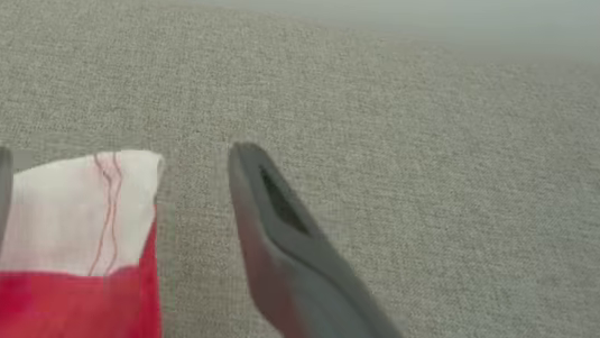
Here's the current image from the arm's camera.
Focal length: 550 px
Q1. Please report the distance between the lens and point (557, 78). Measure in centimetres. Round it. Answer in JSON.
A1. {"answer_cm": 30}

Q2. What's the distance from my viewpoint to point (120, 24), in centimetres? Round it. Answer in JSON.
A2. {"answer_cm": 24}

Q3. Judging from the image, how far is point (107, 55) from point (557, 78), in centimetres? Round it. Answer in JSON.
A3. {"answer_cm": 21}

